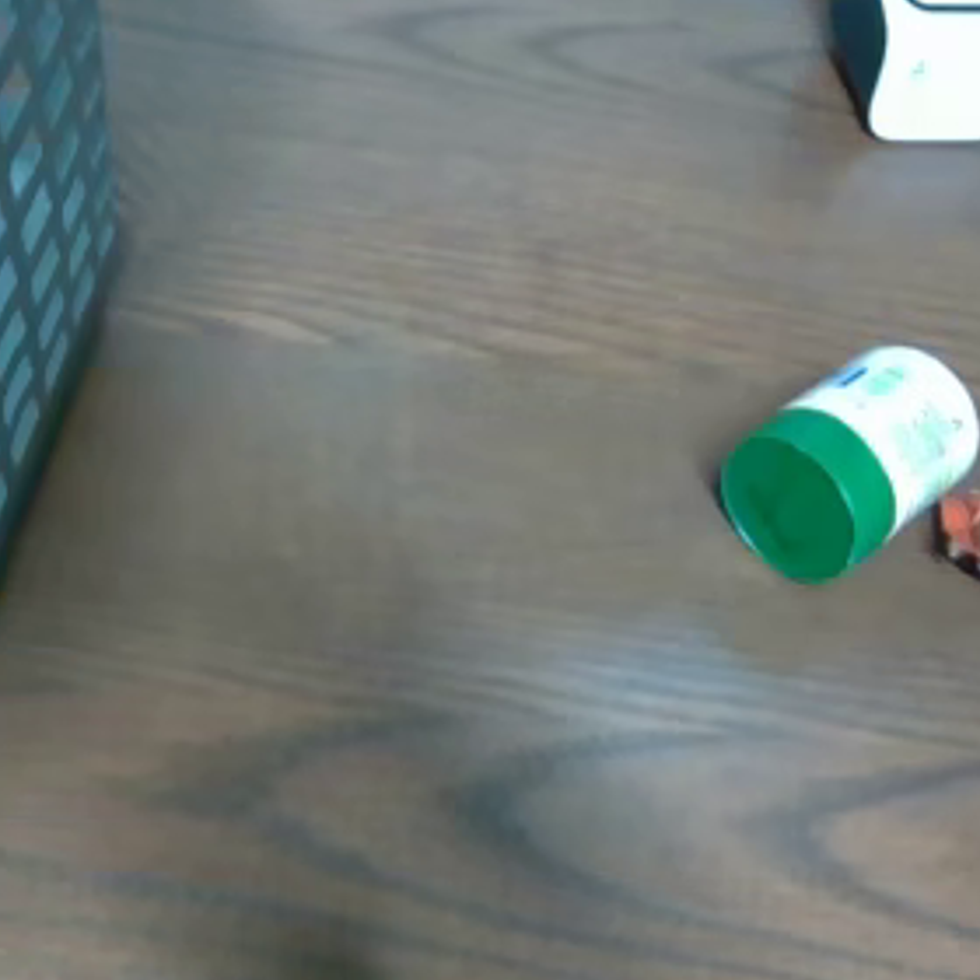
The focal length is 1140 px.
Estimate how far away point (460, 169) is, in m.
0.58
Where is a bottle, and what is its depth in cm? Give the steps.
Position in the image: (862, 449)
Edge pixels: (752, 544), (954, 376)
Size in the image = √((954 − 752)² + (544 − 376)²) = 263 px
True size ≈ 10.2 cm
Distance = focal length × true size / size in the image = 1140 × 10.2 / 263 = 44.2 cm
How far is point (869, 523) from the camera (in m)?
0.42
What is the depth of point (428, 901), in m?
0.39
